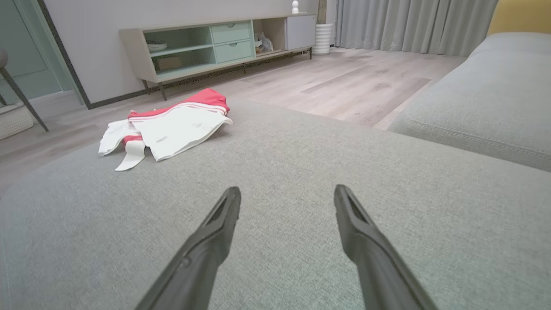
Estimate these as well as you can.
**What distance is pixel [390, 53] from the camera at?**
Its depth is about 316.9 centimeters.

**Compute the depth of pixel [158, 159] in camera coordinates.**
32.4 centimeters.

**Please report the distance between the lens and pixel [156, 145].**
The depth is 34.1 centimeters.

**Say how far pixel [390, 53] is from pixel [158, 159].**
Somewhere around 359.5 centimeters.

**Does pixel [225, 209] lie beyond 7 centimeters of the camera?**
yes

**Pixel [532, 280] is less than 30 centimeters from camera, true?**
yes

